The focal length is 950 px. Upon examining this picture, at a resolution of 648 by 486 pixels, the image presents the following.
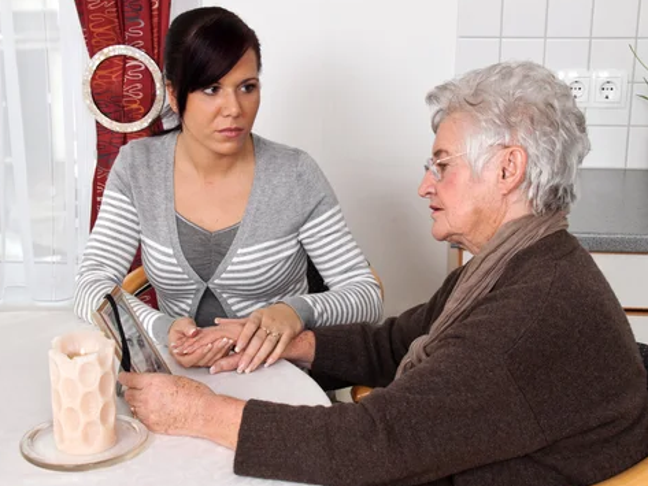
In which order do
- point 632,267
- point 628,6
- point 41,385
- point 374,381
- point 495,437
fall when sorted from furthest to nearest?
point 628,6 > point 632,267 > point 374,381 > point 41,385 > point 495,437

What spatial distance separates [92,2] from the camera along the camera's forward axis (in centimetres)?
266

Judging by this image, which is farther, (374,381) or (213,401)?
(374,381)

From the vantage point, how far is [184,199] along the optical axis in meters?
2.01

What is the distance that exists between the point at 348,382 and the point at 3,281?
1.62 meters

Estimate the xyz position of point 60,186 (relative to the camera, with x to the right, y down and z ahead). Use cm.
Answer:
(-80, -17, 289)

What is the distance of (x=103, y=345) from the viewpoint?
4.14 ft

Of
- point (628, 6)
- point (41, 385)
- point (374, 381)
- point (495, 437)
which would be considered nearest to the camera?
point (495, 437)

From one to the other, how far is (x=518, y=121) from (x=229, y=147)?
0.71 metres

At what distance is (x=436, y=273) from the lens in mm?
2866

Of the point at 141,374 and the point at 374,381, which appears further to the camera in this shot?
the point at 374,381

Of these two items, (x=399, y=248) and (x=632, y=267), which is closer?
(x=632, y=267)

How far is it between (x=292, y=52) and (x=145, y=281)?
36.6 inches

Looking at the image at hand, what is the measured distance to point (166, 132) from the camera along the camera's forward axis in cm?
212

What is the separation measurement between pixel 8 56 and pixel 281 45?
0.80 metres

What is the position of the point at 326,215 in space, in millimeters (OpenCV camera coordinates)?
(6, -58, 2011)

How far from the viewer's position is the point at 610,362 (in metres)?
1.30

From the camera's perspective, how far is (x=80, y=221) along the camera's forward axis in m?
2.92

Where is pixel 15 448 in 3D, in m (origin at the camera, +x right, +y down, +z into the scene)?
(-0.41, 0.27, 1.27)

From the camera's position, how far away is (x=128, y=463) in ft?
4.07

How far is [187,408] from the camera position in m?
1.31

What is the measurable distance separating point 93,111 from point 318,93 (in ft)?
2.11

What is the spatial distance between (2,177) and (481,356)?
2003mm
